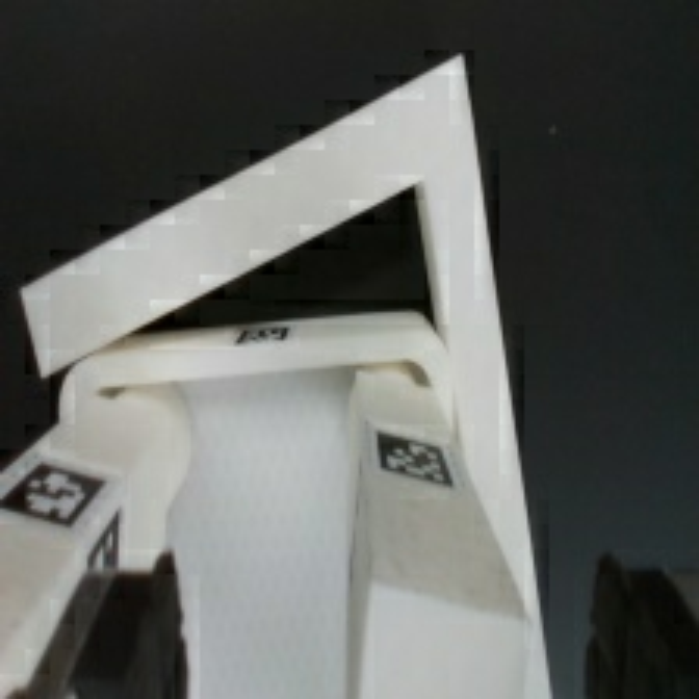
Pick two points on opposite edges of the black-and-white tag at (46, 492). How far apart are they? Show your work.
Actual size ~ 2.2 cm
Edge pixels: (15, 484), (88, 504)
Size in pixels = sqrt((88 - 15)**2 + (504 - 484)**2) = 76 px
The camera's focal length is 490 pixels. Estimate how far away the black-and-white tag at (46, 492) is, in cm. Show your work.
Depth = focal length * actual size / size in pixels = 490 * 2.2 / 76 = 14.2 cm
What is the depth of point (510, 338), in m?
0.219
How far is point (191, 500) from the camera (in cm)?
22.2
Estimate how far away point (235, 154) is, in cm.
20.8
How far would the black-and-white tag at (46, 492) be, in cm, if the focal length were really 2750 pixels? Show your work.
Depth = focal length * actual size / size in pixels = 2750 * 2.2 / 76 = 79.6 cm
